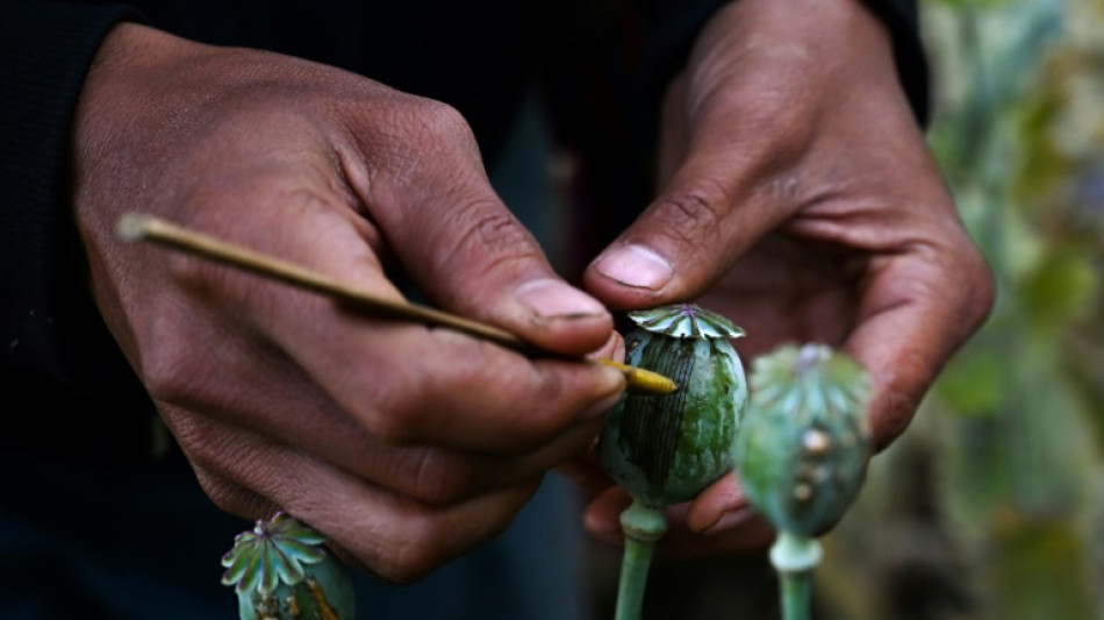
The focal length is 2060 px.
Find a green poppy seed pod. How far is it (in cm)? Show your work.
Location: (681, 418)
Opposite edges: (653, 506), (700, 308)
Span in pixels = √((700 − 653)² + (506 − 308)²) = 204 px
True span ≈ 4.4 cm
Distance = focal length × true span / span in pixels = 2060 × 4.4 / 204 = 44.4 cm
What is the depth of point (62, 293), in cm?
46.7
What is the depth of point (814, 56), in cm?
56.8
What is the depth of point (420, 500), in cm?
42.8
